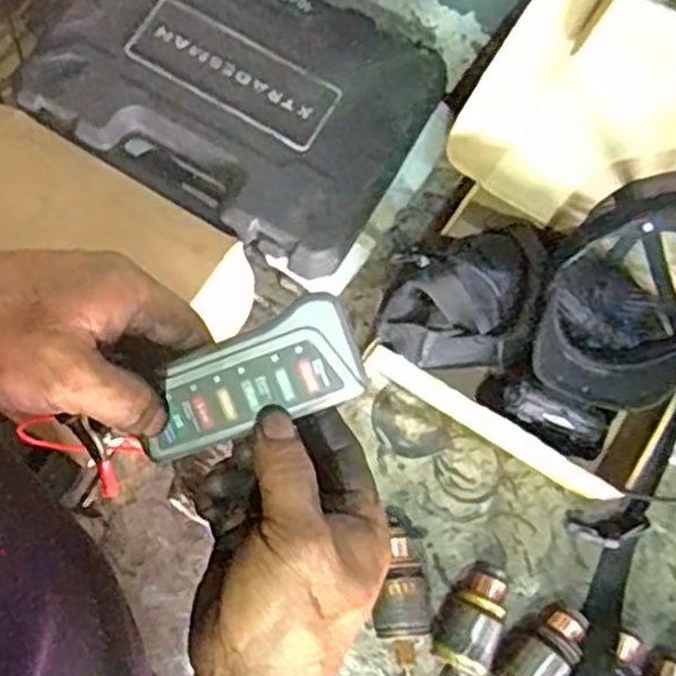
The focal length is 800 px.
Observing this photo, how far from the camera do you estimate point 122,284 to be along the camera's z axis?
1.075 ft

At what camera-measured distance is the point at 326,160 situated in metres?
0.799

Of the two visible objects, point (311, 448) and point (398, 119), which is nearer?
point (311, 448)

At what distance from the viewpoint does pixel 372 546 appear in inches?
13.59

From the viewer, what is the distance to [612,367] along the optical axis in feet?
2.635

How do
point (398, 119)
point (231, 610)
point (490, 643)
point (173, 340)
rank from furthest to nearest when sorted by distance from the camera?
point (398, 119)
point (490, 643)
point (173, 340)
point (231, 610)

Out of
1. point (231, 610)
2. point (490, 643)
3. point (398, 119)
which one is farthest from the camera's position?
point (398, 119)

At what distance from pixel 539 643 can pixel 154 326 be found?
56.6cm

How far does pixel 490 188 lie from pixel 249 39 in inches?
11.18

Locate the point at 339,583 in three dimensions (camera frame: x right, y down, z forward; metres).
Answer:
(-0.001, 0.100, 0.321)

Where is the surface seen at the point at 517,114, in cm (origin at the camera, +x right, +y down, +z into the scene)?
(15.9, -20.4, 79.8)

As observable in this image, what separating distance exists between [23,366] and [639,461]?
645 mm

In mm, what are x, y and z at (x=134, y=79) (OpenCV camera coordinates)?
(-205, -256, 788)

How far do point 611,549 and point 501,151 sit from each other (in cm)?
40.3

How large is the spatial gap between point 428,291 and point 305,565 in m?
0.391

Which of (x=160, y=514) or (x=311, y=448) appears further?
(x=160, y=514)

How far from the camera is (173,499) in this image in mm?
746

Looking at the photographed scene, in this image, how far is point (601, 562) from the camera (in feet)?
2.706

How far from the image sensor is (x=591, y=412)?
0.810m

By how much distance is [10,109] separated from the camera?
2.487 feet

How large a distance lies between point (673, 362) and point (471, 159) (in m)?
0.265

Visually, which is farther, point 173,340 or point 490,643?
point 490,643

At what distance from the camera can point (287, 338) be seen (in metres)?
0.350
